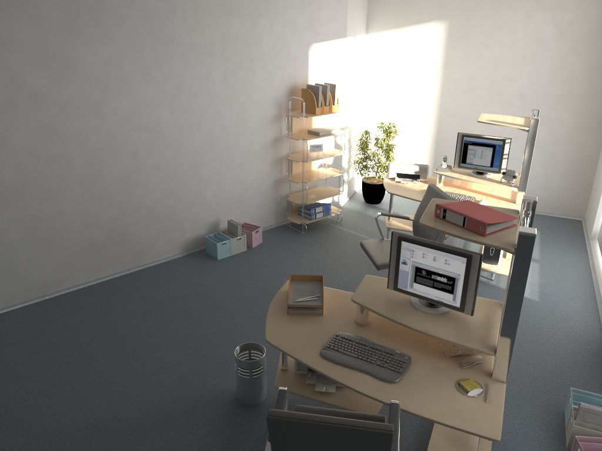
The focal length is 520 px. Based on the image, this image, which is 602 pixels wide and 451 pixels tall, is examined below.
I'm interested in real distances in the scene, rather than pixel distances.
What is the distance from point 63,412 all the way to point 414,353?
2335 mm

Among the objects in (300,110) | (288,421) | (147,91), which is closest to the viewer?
(288,421)

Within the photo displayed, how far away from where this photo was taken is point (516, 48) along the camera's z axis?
245 inches

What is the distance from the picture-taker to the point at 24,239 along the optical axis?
4.52m

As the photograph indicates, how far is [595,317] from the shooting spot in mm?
4556

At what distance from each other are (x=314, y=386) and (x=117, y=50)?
3287 mm

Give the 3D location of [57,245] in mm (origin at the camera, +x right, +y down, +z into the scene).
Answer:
(-2203, 183, 4714)

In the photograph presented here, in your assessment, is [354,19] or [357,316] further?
[354,19]

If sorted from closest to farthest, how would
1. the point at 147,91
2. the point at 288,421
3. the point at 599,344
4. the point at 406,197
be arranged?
the point at 288,421, the point at 599,344, the point at 147,91, the point at 406,197

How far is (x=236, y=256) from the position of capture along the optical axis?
5.59 meters

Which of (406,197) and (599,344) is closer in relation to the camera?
(599,344)

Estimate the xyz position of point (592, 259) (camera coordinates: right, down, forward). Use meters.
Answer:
(3.09, 0.36, 5.52)

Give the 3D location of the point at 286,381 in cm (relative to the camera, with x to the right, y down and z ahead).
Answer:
(-9, 100, 334)

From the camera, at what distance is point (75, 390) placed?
365 centimetres

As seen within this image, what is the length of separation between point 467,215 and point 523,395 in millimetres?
1774

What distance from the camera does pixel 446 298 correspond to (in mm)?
2906

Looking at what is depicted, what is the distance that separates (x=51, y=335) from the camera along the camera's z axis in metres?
4.25

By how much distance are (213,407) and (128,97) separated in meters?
2.84

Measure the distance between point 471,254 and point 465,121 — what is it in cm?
446

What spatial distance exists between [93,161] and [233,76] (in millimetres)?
1651

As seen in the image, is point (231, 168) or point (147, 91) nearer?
point (147, 91)

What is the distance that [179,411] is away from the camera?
11.4ft

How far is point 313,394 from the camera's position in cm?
323
